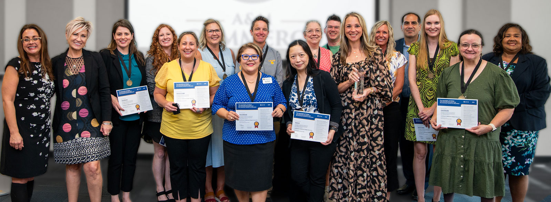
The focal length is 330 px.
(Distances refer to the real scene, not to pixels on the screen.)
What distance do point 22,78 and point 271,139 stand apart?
1.89 m

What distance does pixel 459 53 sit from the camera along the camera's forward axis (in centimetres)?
278

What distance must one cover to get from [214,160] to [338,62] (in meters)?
1.47

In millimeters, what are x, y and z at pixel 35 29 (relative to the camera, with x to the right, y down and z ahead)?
(-1794, -538, 2477)

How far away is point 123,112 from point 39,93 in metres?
0.59

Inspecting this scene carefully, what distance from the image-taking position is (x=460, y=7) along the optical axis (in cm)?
480

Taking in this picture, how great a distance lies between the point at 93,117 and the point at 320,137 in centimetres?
176

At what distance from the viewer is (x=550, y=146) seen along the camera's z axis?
5027 millimetres

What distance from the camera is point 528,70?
2.66 metres

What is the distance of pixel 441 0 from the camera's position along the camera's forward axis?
4777 millimetres

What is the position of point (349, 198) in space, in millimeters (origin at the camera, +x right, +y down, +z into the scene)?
(583, 764, 2598)

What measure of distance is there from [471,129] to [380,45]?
1095 millimetres

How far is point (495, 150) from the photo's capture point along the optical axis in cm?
235

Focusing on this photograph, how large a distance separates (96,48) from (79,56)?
2.67 metres

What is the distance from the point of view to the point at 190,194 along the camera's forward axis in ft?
9.22

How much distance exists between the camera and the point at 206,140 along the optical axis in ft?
9.04

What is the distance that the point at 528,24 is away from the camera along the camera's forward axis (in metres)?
4.79

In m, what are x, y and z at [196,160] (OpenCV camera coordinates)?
(-0.65, 0.49, 2.73)

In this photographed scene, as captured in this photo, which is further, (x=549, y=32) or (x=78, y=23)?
(x=549, y=32)

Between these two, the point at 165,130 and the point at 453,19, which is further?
the point at 453,19

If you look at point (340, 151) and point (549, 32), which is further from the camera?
point (549, 32)
